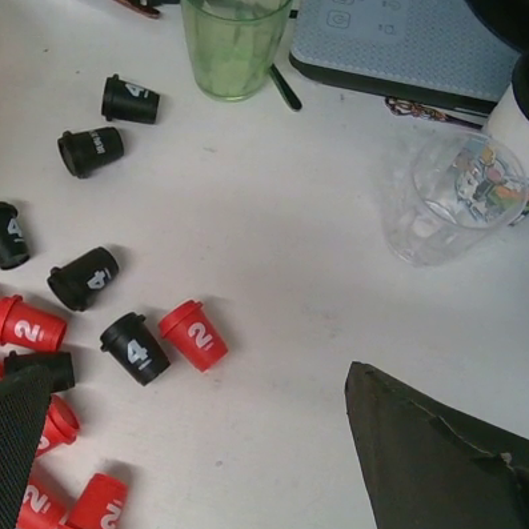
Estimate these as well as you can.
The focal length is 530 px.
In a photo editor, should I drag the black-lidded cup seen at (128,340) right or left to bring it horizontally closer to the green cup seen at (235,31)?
right
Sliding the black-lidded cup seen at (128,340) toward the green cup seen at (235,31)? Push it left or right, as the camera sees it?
right
